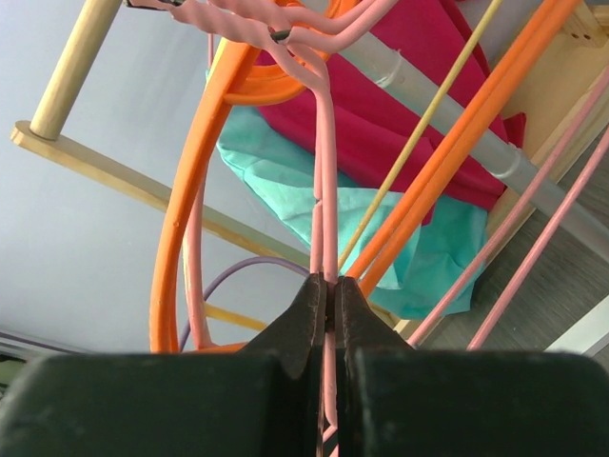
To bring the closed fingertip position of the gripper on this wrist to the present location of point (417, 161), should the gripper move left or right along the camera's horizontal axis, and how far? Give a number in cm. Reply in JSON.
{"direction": "right", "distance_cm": 11.0}

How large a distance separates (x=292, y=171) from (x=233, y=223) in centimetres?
27.7

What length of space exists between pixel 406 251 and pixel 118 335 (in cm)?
67.5

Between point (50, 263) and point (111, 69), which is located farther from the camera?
point (50, 263)

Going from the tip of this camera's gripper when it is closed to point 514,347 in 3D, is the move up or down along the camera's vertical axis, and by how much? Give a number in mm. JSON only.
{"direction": "down", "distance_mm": 127}

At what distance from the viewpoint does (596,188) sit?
482mm

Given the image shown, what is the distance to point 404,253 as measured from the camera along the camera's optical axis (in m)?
0.37

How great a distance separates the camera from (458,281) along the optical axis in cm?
51.7

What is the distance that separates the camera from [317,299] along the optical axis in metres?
0.11

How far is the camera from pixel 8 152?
0.64m

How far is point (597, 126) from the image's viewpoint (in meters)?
0.51

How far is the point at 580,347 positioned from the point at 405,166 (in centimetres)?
26.7

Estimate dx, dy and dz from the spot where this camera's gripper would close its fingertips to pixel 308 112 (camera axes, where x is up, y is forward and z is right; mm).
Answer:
(128, 240, -5)

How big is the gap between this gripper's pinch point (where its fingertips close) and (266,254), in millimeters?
444

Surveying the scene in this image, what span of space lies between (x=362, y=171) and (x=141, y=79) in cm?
39.1

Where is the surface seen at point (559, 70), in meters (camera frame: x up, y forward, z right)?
(0.242, 0.599, 0.392)

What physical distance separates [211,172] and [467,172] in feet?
1.36

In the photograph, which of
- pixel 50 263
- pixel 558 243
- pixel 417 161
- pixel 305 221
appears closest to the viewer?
pixel 305 221

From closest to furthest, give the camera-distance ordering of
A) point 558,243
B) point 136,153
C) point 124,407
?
point 124,407
point 558,243
point 136,153

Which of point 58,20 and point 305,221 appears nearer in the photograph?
point 305,221

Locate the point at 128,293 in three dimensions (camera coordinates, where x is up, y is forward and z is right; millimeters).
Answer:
(-122, 793, -325)

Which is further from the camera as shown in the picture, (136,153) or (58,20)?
(136,153)

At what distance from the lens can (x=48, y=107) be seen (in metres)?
0.47

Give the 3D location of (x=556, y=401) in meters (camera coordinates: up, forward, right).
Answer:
(-0.013, 0.030, 0.019)

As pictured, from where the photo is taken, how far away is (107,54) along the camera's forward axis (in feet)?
1.96

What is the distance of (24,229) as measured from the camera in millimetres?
700

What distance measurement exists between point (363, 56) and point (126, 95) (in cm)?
51.3
